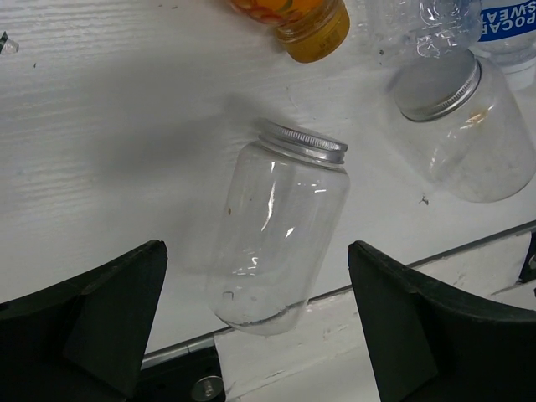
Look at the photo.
If the silver screw lid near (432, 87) were slid straight up to the top edge of the photo, would it still be in the right half? yes
Reading the camera's view from left to right, is the gripper reached after the silver screw lid? no
